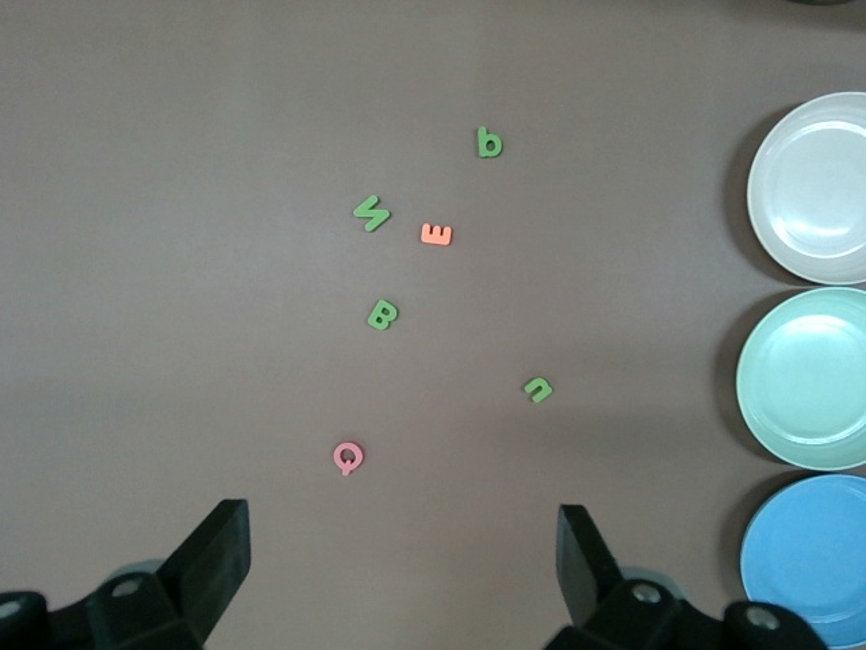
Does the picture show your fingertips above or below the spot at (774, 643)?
The fingertips appear above the spot at (774, 643) in the picture.
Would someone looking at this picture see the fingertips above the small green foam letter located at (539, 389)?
No.
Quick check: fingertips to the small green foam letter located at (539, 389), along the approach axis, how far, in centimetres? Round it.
Around 43 centimetres forward.
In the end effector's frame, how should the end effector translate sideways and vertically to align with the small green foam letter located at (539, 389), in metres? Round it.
Shift 0.12 metres right and 0.04 metres down.
